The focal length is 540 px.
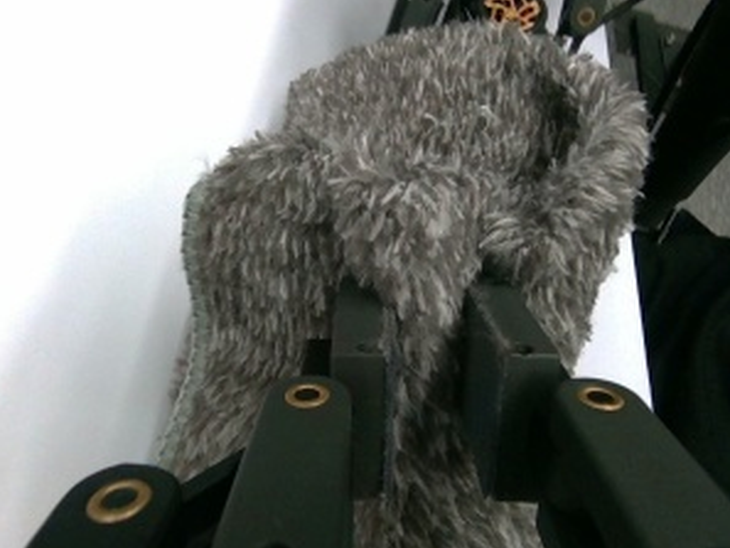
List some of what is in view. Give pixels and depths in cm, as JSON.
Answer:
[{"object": "sock", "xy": [431, 165], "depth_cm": 10.0}]

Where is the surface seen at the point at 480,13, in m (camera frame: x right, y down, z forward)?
(0.036, -0.081, 0.165)

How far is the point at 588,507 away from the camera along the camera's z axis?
58mm

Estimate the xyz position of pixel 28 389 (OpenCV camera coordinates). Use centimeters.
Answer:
(-10.4, 3.6, 16.5)

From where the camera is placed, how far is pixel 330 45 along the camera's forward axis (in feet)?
0.783

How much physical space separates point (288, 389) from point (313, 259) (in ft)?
0.100

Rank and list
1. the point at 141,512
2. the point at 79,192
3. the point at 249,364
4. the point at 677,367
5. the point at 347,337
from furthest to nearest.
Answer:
the point at 677,367 → the point at 79,192 → the point at 249,364 → the point at 347,337 → the point at 141,512

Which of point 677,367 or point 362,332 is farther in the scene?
point 677,367

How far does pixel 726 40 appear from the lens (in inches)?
13.36

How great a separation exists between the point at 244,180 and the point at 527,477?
6.8 centimetres

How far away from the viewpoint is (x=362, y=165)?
98 mm

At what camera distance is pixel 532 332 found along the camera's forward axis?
0.263ft

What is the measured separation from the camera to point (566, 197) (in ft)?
0.321

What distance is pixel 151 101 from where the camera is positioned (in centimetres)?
21.2

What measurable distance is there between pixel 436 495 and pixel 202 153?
16.0 cm

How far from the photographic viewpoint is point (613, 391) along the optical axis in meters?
0.071

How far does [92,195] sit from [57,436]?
3.30 inches

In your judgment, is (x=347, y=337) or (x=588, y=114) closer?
(x=347, y=337)
